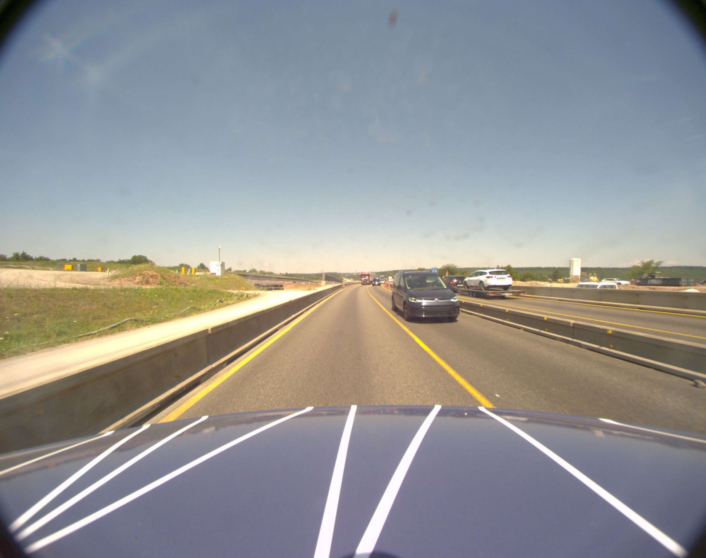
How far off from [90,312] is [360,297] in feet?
54.7

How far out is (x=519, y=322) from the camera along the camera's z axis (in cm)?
692

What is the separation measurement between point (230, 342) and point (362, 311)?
8279 mm

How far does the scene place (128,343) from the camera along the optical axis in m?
7.46

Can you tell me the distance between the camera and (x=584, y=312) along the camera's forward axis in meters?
10.5

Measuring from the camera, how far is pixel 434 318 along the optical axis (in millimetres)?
9945

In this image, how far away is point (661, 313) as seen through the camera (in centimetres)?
952

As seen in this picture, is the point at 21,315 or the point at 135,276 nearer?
the point at 21,315

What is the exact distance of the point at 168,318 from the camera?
12.3 metres

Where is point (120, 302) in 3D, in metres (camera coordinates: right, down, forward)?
(-13.88, 1.25, 14.69)

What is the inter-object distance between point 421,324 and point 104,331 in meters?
11.7

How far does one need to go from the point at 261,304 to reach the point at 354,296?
27.9 ft

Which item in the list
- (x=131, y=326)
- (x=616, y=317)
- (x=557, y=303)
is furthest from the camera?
(x=557, y=303)

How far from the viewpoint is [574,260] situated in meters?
76.6

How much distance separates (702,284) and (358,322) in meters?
68.9

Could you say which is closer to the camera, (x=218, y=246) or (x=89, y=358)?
(x=89, y=358)

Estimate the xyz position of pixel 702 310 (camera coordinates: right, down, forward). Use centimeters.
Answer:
(1175, 96, 838)

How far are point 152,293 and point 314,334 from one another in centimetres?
1732

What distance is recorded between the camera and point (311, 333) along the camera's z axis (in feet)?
26.0

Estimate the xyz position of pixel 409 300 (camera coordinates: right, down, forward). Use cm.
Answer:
(214, 70, 956)

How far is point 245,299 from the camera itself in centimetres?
2489

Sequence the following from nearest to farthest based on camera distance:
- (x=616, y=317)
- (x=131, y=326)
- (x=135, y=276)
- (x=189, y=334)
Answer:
(x=189, y=334), (x=616, y=317), (x=131, y=326), (x=135, y=276)

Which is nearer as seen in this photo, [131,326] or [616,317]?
[616,317]
